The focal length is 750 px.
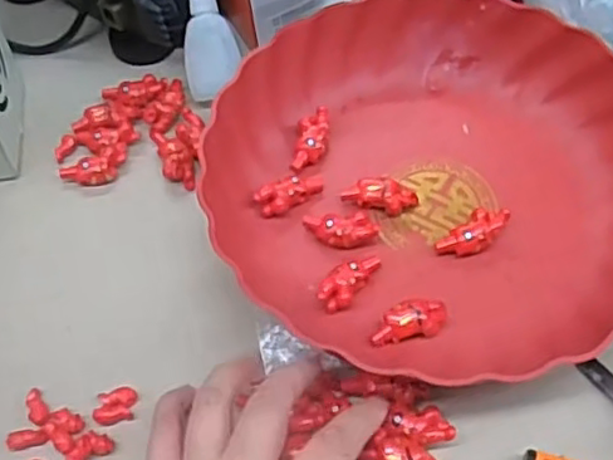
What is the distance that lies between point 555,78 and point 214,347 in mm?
255

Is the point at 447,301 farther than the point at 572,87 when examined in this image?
No

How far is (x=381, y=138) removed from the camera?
1.510 ft

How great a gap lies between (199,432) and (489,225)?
0.620ft

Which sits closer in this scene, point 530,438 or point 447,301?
point 530,438

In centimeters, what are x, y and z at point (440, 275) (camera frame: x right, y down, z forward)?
(7.2, 2.5, 40.4)

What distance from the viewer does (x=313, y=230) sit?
0.414 meters

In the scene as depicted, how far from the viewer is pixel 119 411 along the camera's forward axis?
364mm

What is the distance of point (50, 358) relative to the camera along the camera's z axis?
0.385 meters

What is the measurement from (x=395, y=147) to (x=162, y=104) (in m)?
0.147

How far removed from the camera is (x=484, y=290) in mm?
398

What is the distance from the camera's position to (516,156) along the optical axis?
0.438 m

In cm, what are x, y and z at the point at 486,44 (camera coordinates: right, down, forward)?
(11.2, -11.5, 46.7)

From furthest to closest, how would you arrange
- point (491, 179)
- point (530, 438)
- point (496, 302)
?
point (491, 179)
point (496, 302)
point (530, 438)

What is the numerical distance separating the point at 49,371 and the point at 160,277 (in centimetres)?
7.4

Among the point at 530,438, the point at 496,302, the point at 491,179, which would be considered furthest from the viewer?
the point at 491,179

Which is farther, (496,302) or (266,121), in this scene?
(266,121)

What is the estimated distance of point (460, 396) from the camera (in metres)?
0.371

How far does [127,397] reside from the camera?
1.201ft

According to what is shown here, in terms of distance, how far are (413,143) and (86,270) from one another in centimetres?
20.5

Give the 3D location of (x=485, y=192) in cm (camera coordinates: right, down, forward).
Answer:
(10.2, -2.1, 42.9)

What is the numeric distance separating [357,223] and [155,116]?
0.152 meters

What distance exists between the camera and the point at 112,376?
37.7 cm
